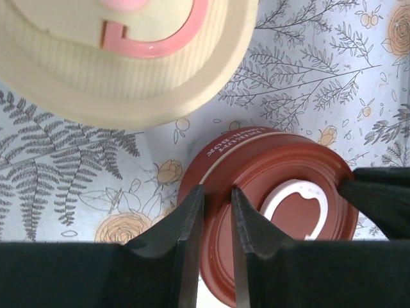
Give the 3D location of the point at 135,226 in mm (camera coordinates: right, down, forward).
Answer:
(-50, 52, 200)

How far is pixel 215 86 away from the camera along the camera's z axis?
124 mm

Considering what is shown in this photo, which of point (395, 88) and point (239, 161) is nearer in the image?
point (239, 161)

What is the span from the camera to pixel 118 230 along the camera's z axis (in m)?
0.197

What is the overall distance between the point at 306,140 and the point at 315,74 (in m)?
0.084

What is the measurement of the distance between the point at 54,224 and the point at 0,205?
3.2 cm

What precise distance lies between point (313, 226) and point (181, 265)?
13.2 cm

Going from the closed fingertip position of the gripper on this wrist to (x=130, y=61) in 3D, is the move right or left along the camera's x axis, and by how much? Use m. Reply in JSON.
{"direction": "left", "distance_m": 0.038}

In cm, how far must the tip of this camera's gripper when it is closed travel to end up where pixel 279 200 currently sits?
3.6

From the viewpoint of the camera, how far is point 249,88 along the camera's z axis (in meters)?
0.200

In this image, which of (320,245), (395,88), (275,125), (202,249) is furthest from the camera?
(395,88)

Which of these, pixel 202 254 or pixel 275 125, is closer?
pixel 202 254

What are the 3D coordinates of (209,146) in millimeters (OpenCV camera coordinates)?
(3, -5, 188)

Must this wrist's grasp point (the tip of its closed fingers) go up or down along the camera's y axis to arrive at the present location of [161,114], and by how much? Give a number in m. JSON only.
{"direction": "up", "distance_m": 0.037}

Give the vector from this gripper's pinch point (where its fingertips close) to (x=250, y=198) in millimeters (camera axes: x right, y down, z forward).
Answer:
(18, 4, 3)

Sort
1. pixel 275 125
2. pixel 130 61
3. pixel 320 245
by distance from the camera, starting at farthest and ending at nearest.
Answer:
pixel 275 125, pixel 130 61, pixel 320 245

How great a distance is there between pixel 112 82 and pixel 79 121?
2.1cm

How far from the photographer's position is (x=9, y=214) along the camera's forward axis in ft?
0.567

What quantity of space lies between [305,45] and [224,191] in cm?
13.6

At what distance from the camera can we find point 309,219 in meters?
0.166

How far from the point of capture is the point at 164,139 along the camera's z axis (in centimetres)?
19.0

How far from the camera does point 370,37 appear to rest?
0.726 feet

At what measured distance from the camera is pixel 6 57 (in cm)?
9.9

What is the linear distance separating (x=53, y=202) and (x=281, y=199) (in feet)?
0.464

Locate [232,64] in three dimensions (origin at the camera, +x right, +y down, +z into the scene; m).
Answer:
(0.012, -0.040, 0.124)

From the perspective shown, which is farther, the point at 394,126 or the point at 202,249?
the point at 394,126

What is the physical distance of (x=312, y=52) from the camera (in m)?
0.208
